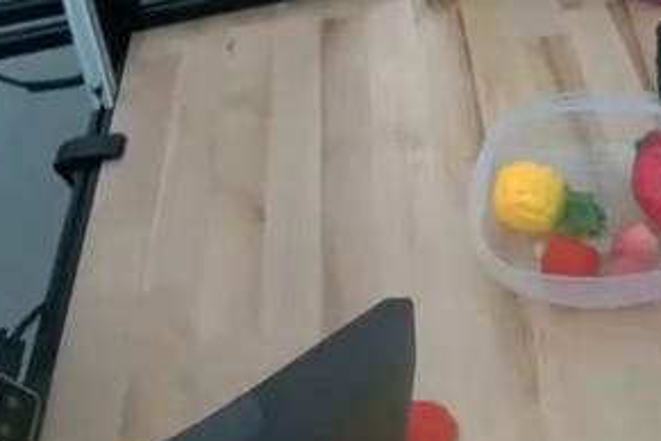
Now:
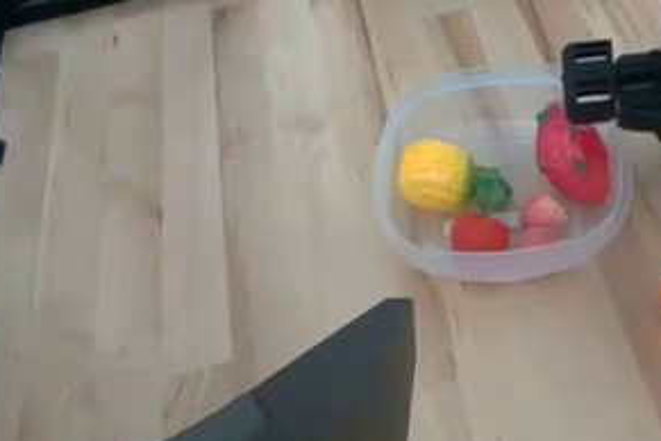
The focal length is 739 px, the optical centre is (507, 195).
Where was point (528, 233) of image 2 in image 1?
[619, 260]
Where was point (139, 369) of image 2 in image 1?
[236, 363]
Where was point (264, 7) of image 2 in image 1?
[371, 22]
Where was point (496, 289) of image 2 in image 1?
[583, 315]
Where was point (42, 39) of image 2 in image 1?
[165, 42]
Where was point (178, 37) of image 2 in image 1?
[289, 46]
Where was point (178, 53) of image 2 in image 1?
[288, 62]
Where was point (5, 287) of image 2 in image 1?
[119, 274]
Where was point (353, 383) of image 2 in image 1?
on the gripper
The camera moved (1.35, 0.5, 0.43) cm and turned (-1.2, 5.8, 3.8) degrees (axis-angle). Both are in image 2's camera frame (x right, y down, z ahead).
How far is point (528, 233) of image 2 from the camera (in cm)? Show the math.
Same point in image 1: (619, 260)
Lens distortion: small
Without the rotation = (619, 260) rotated by (1.2, -5.8, -3.8) degrees = (547, 239)
Parallax in x = 547 - 528 = 19 px
Pixels from centre = 547 - 507 = 40 px
Depth = (focal length * move right - pixels from centre * move ahead) / parallax = (739 * 1.35 - 40 * 0.43) / 19 = (997.65 - 17.2) / 19 = 980.45 / 19 = 51.6 cm
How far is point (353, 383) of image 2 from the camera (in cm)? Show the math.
Same point in image 1: it moves with the camera, so can't triangulate
Depth ~ 7.6 cm
